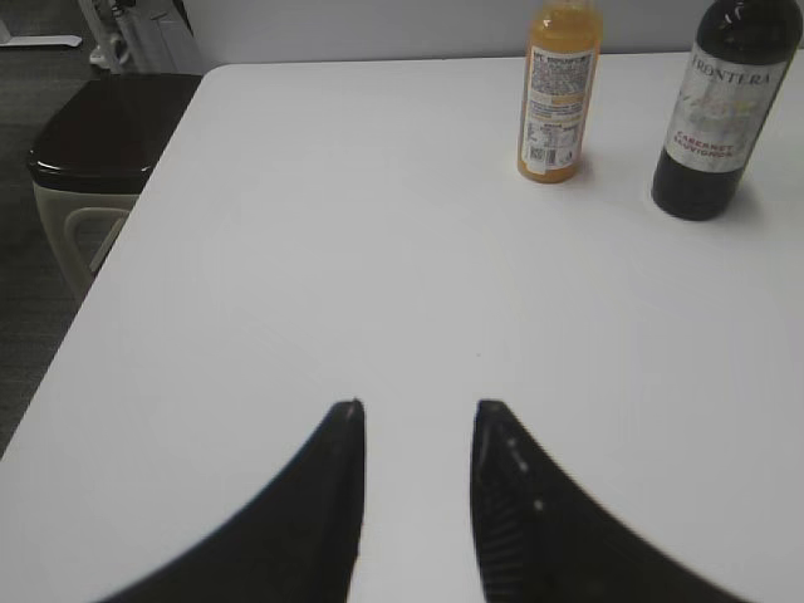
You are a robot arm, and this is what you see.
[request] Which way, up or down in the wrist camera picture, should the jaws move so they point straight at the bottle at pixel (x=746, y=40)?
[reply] Up
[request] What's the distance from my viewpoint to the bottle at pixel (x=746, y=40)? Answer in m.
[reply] Around 0.345 m
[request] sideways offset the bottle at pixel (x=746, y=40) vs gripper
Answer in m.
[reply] Right 0.185 m
